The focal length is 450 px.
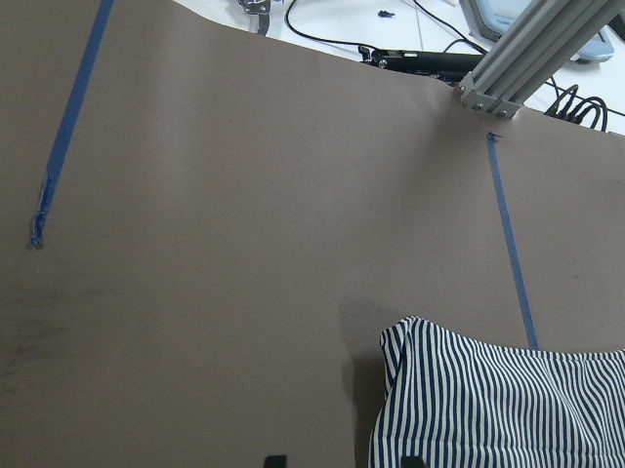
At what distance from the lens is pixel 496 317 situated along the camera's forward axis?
39.6cm

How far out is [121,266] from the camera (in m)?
0.312

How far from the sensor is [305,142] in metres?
0.412

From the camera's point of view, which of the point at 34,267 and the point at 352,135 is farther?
the point at 352,135

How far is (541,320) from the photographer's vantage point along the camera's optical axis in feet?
1.348

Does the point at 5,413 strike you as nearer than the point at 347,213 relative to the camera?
Yes

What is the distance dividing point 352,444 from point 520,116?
1.378ft

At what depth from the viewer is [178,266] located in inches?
12.78

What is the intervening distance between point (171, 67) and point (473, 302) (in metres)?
0.335

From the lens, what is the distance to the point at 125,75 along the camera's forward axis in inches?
14.99

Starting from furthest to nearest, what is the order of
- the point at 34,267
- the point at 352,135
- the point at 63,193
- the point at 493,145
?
1. the point at 493,145
2. the point at 352,135
3. the point at 63,193
4. the point at 34,267

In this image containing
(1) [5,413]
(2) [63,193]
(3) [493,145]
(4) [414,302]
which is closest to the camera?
(1) [5,413]

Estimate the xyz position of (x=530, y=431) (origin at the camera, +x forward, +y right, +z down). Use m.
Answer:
(0.342, 0.165, 0.148)

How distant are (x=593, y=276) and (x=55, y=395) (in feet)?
1.564

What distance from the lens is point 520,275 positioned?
425 mm

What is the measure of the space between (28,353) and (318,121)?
0.297 m

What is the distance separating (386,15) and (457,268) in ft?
1.627

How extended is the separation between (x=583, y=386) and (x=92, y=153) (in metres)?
0.446

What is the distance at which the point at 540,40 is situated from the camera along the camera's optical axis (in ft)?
1.392

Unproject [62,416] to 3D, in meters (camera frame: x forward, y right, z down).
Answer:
(0.263, -0.146, 0.105)

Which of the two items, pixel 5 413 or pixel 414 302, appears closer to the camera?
pixel 5 413

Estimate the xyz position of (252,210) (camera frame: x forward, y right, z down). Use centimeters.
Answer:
(36.4, -4.9, -2.1)

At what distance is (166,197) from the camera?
0.345 metres
